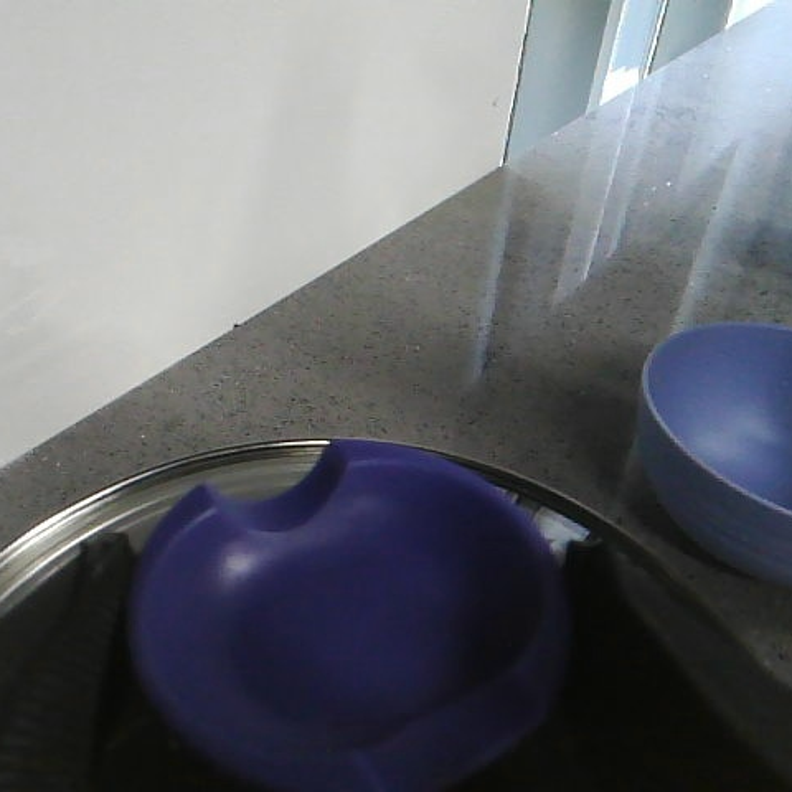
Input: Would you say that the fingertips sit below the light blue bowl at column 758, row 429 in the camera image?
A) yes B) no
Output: A) yes
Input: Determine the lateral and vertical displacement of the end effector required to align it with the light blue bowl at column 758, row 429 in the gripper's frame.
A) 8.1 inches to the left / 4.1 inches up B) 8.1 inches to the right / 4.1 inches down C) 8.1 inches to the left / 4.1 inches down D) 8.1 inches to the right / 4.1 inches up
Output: B) 8.1 inches to the right / 4.1 inches down
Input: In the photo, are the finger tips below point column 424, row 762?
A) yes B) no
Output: B) no
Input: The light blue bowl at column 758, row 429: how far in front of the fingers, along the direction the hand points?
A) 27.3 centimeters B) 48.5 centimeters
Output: A) 27.3 centimeters
